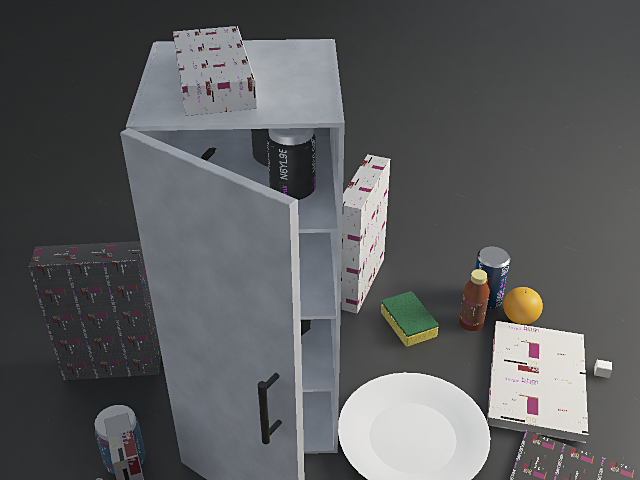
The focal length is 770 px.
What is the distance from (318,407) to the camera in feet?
4.59

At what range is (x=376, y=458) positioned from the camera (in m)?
1.31

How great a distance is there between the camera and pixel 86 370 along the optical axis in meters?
1.45

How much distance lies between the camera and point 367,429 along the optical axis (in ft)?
4.47

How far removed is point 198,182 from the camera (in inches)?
34.21

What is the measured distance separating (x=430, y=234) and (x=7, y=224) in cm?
101.2

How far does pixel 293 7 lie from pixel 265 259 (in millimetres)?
2241

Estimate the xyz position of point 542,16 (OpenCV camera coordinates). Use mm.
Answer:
(824, -828, 2845)

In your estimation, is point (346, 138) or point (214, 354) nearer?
point (214, 354)

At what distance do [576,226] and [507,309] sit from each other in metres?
0.41

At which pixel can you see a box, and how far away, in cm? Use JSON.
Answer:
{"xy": [214, 71], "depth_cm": 94.9}

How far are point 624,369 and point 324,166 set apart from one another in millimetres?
758

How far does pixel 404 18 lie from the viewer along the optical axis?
2832mm

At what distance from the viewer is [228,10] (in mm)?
2895

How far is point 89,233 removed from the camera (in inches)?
71.55

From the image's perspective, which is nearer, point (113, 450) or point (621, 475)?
point (113, 450)

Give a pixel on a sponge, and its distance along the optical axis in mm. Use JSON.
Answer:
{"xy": [409, 318], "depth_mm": 1541}

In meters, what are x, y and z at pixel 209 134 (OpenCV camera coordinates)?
(-0.174, -0.166, 1.207)

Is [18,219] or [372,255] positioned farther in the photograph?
[18,219]
